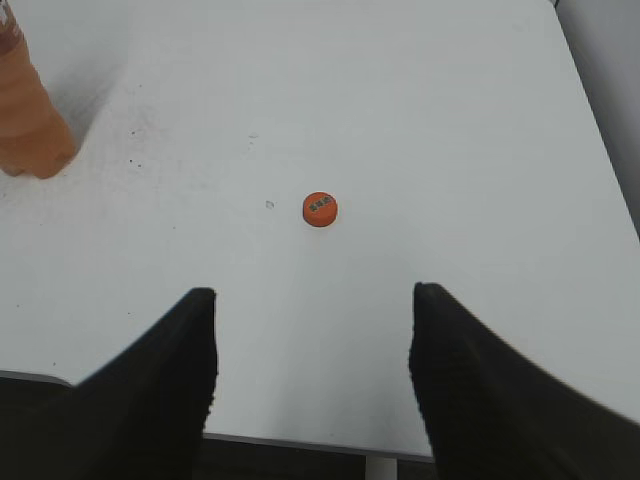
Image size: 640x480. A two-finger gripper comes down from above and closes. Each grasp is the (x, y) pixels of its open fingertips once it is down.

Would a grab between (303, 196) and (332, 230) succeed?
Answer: Yes

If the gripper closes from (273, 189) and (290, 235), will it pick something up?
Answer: No

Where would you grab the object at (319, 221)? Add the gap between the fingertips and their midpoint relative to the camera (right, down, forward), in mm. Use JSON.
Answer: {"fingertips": [[290, 208], [349, 214]], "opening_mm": 50, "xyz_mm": [-2, -8, 414]}

